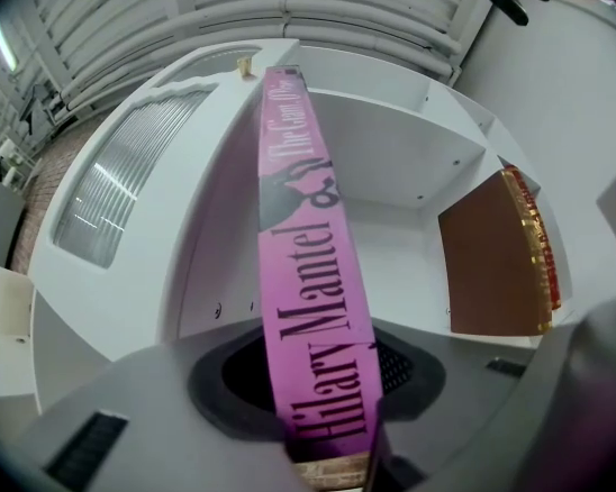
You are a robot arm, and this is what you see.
Q1. is the surface at (417, 245) behind the surface at (314, 328) depth-wise
True or false?
A1. true

Q2. Could you estimate how far the surface at (409, 234) is from the camera (inches)?
A2. 15.5 inches

Q3. Along the viewing direction, how far away is the surface at (210, 231) (inches)?
A3. 4.7 inches

Q4. In this picture, how far from the camera is the surface at (251, 183) (inches)?
A4. 7.3 inches

Q5. What's the range from the camera to the surface at (183, 315) (inches)?
A5. 3.7 inches

Q6. what's the real distance the surface at (251, 183) to the surface at (210, 231)
Use inches.
A6. 3.6 inches

Q7. Distance of the surface at (186, 288) relative to the surface at (183, 315) (inches)?
A7. 0.7 inches

Q8. Give me the direct distance from the surface at (417, 245) to the surface at (409, 234). Use inches.
A8. 1.4 inches

